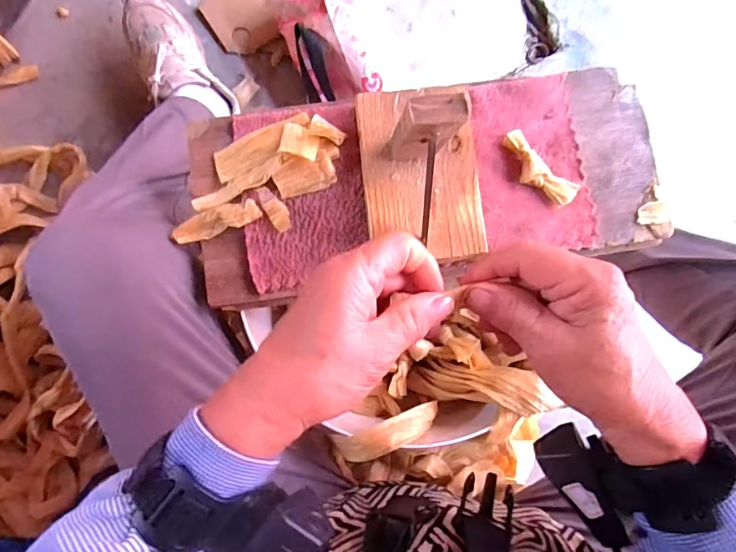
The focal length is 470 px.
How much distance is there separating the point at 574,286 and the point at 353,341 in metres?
0.12

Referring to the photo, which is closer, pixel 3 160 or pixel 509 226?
pixel 509 226

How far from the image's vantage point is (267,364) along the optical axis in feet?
0.76

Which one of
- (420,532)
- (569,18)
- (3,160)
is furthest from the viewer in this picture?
(569,18)

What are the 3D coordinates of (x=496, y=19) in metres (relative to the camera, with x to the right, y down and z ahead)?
(0.208, -0.413, 0.751)

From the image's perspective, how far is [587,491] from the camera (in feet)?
0.90

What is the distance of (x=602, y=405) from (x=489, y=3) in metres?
0.72

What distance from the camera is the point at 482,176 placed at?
38.4cm

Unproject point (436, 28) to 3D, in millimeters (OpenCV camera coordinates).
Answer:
(109, -393, 740)

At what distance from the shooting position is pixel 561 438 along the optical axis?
0.940ft

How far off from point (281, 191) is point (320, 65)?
0.31 m

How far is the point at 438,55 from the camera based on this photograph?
738mm

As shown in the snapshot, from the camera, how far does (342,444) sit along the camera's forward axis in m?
0.39

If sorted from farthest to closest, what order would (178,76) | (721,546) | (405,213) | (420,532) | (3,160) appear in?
(3,160), (178,76), (405,213), (420,532), (721,546)

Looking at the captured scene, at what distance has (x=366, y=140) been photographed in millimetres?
366

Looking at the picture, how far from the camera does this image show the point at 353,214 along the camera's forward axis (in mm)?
381

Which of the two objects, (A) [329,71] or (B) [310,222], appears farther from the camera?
(A) [329,71]

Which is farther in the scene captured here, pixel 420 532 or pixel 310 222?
pixel 310 222

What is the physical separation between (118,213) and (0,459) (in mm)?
514

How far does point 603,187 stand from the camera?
39.2cm

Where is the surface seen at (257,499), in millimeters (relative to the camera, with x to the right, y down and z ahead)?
(-57, 115, 240)

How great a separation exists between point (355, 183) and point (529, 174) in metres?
0.14

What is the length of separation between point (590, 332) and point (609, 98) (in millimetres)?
261
